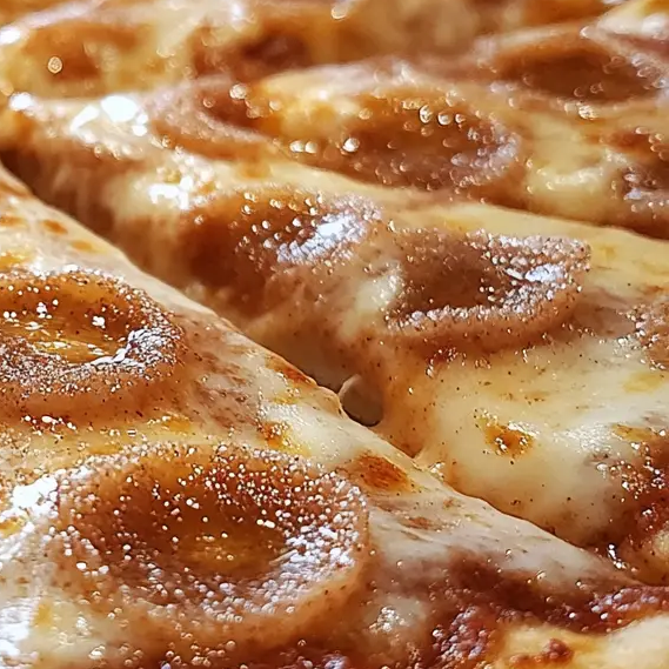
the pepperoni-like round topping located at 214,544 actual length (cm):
3.9
